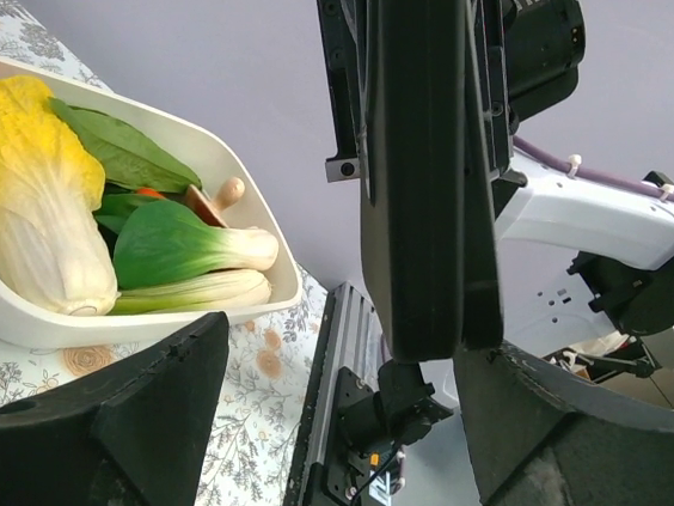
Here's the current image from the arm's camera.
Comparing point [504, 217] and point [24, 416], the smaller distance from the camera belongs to point [24, 416].
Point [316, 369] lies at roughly 639 millimeters from the camera.
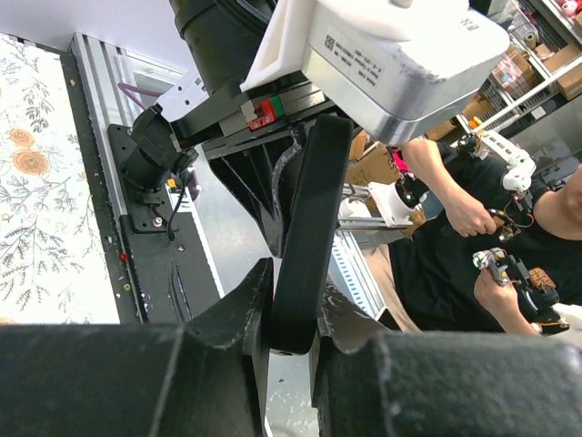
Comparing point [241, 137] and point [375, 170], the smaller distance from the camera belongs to point [241, 137].
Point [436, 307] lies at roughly 1009 millimeters from the camera.
